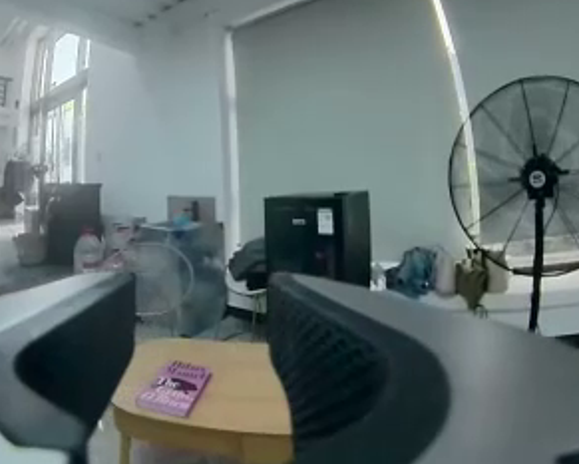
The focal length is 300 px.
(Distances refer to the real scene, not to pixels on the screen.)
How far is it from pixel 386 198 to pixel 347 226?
0.994 meters

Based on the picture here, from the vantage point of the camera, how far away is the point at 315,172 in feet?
7.693

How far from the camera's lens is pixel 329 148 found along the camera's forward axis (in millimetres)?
2267

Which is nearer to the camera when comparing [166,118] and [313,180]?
[313,180]

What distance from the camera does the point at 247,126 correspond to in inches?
98.04

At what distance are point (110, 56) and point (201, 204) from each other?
2.485m

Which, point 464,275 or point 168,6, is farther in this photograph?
point 168,6

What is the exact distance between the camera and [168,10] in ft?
7.480

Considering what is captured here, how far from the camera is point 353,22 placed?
6.479 ft

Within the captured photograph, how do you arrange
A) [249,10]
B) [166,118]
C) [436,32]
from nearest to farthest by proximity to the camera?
[436,32], [249,10], [166,118]

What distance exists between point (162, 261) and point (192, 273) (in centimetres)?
23.2

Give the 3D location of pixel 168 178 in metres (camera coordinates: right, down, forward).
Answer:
(-1.148, -0.476, 2.705)

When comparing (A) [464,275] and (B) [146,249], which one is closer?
(A) [464,275]

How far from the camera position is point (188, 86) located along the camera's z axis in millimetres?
2451

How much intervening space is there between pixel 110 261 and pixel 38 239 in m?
1.029

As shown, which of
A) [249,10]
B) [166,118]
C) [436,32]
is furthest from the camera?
[166,118]

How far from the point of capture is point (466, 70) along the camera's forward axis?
1.785 m

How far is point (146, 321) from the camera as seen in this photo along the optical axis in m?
2.272

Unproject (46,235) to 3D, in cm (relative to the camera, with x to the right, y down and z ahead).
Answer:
(-219.3, 19.4, 227.6)

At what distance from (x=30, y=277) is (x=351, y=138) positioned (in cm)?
297.9

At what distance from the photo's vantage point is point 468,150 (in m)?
1.914

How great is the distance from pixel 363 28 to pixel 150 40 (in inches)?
87.59

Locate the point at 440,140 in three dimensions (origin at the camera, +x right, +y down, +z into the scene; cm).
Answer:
(103.4, -54.3, 196.3)
